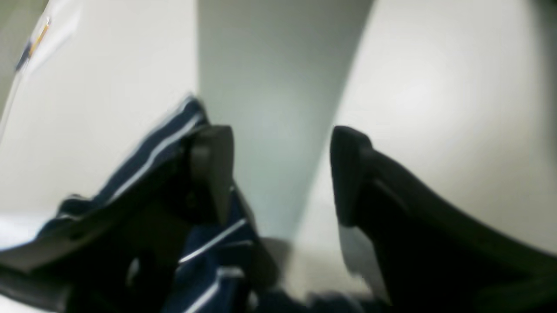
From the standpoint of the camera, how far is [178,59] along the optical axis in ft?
0.870

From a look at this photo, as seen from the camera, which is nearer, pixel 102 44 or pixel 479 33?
pixel 479 33

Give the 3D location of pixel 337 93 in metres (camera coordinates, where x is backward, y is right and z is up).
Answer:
(-0.163, 0.040, 0.044)

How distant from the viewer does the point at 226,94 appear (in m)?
0.213

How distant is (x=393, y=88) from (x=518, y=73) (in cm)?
5.9

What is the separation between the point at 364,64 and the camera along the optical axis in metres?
0.161

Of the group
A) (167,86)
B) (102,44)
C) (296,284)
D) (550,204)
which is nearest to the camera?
(550,204)

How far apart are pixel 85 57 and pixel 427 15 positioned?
493mm

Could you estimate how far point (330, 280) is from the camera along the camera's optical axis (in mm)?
130

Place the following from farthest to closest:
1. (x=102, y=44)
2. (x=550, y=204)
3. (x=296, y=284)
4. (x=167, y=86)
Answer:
(x=102, y=44)
(x=167, y=86)
(x=296, y=284)
(x=550, y=204)

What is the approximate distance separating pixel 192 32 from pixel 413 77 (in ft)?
0.773

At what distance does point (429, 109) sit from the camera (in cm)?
13.4

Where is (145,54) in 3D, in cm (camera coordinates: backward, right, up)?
(-30.4, -17.1, 13.0)

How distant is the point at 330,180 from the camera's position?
0.147 meters

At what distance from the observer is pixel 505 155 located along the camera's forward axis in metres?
0.112

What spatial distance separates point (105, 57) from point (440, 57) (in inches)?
16.97

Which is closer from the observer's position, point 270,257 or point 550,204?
point 550,204

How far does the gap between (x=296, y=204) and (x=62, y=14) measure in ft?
2.525

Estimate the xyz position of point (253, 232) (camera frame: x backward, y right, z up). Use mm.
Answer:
(-155, -17, -49)

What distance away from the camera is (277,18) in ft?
0.702

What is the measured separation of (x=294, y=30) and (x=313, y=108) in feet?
0.265

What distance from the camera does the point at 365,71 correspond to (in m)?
0.159

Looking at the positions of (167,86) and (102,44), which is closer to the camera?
(167,86)
